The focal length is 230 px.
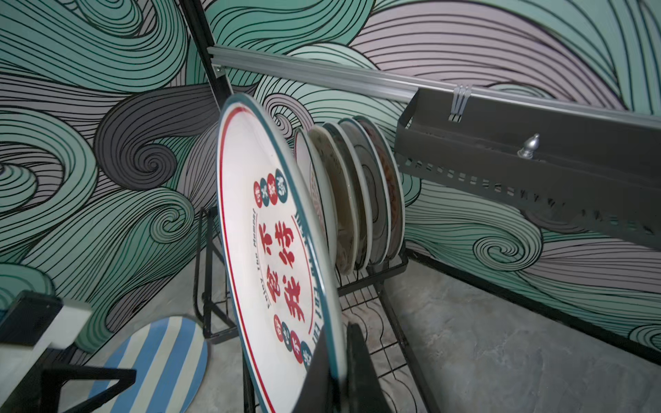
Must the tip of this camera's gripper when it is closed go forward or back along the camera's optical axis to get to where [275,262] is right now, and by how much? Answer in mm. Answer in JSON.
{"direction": "forward", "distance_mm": 73}

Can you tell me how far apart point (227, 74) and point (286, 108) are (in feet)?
0.573

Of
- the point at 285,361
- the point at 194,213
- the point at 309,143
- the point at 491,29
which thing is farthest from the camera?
the point at 194,213

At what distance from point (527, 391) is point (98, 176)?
893 mm

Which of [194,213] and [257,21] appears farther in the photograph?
[194,213]

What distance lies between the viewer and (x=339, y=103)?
0.475 meters

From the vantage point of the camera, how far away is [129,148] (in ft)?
1.549

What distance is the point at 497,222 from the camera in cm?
46.4

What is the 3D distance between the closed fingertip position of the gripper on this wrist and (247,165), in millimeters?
127

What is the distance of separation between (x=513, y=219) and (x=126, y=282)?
0.852m

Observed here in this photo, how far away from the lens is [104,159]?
444 mm

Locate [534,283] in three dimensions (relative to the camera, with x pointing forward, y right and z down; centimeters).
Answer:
(50.4, 42.9, 16.1)

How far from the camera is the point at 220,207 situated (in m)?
0.218

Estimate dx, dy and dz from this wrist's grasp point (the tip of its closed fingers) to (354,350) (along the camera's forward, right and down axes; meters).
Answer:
(-0.024, 0.005, -0.009)

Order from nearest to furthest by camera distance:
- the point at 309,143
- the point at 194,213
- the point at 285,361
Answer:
the point at 285,361, the point at 309,143, the point at 194,213

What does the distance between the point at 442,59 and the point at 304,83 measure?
26.5 cm

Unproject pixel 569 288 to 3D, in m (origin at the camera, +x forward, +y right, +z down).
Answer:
(0.471, 0.473, 0.161)

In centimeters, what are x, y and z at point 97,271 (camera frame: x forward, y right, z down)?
(49.1, -50.7, 13.3)

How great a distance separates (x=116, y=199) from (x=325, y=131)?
0.496m

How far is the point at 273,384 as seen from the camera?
17.4cm

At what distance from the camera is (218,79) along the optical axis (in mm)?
563

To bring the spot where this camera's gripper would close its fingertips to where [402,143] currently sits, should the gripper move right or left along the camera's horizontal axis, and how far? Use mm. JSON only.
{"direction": "right", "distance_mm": 81}

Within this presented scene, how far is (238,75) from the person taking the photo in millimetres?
558

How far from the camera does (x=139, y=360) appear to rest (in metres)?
0.454

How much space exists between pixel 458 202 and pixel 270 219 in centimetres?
43.3

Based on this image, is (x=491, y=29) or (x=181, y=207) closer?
(x=491, y=29)
